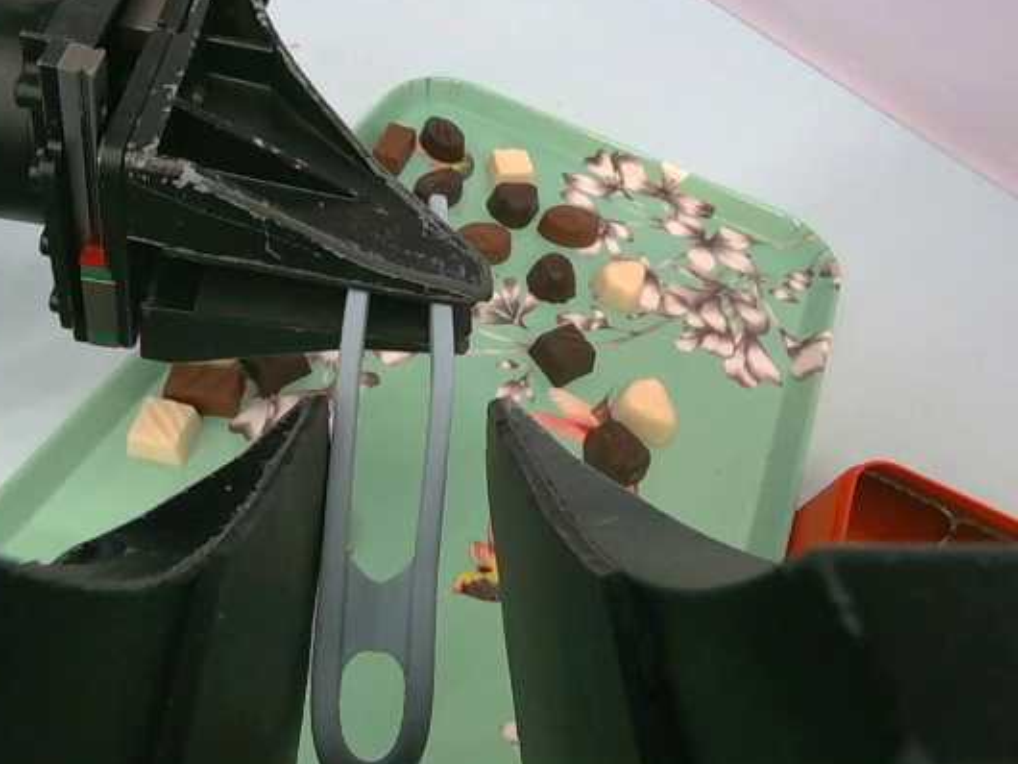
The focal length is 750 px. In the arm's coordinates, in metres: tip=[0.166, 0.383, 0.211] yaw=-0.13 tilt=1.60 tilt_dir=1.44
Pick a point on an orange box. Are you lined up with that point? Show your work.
Orange box: pixel (878, 503)
Spot straight below the gripper: (368, 688)
Gap right in the picture ≈ 0.221 m
Gap up in the picture ≈ 0.072 m
Picture right, in the arm's axes = (cos(yaw), sin(yaw)) = (cos(-0.13), sin(-0.13)) = (0.992, -0.130)
Picture up, in the arm's axes = (-sin(yaw), cos(yaw)) = (0.130, 0.992)
Move = gap right × picture right + gap up × picture up = 0.221 × (0.992, -0.130) + 0.072 × (0.130, 0.992) = (0.229, 0.043) m
New position = tip + move = (0.166, 0.383) + (0.229, 0.043) = (0.395, 0.426) m
Length of the move = √(0.229² + 0.043²) = 0.233 m
Lined up (within 0.02 m)? 0.233 ≥ 0.02, so no
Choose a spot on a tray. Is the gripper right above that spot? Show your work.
Tray: pixel (734, 334)
Spot straight below the gripper: (368, 688)
Gap right in the picture ≈ 0.201 m
Gap up in the picture ≈ 0.192 m
Picture right, in the arm's axes = (cos(yaw), sin(yaw)) = (cos(-0.13), sin(-0.13)) = (0.992, -0.130)
Picture up, in the arm's axes = (-sin(yaw), cos(yaw)) = (0.130, 0.992)
Move = gap right × picture right + gap up × picture up = 0.201 × (0.992, -0.130) + 0.192 × (0.130, 0.992) = (0.224, 0.164) m
New position = tip + move = (0.166, 0.383) + (0.224, 0.164) = (0.390, 0.547) m
Length of the move = √(0.224² + 0.164²) = 0.278 m
Lined up (within 0.02 m)? 0.278 ≥ 0.02, so no
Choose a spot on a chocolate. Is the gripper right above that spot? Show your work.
Chocolate: pixel (563, 354)
Spot straight below the gripper: (368, 688)
Gap right in the picture ≈ 0.093 m
Gap up in the picture ≈ 0.156 m
Picture right, in the arm's axes = (cos(yaw), sin(yaw)) = (cos(-0.13), sin(-0.13)) = (0.992, -0.130)
Picture up, in the arm's axes = (-sin(yaw), cos(yaw)) = (0.130, 0.992)
Move = gap right × picture right + gap up × picture up = 0.093 × (0.992, -0.130) + 0.156 × (0.130, 0.992) = (0.113, 0.143) m
New position = tip + move = (0.166, 0.383) + (0.113, 0.143) = (0.279, 0.526) m
Length of the move = √(0.113² + 0.143²) = 0.182 m
Lined up (within 0.02 m)? 0.182 ≥ 0.02, so no
